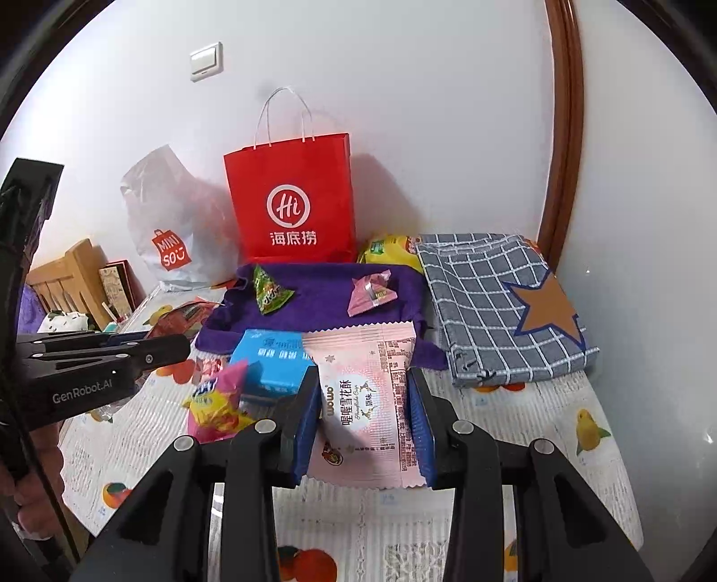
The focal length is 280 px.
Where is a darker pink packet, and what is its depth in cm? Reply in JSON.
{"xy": [372, 292], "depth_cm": 43.7}
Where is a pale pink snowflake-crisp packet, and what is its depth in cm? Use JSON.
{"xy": [362, 443], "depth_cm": 9.6}
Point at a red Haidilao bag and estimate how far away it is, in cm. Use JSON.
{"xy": [292, 194], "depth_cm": 45.3}
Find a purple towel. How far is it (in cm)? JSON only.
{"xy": [322, 288], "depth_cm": 51.4}
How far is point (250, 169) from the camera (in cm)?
42.2
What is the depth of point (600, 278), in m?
0.404
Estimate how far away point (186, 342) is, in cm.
15.3
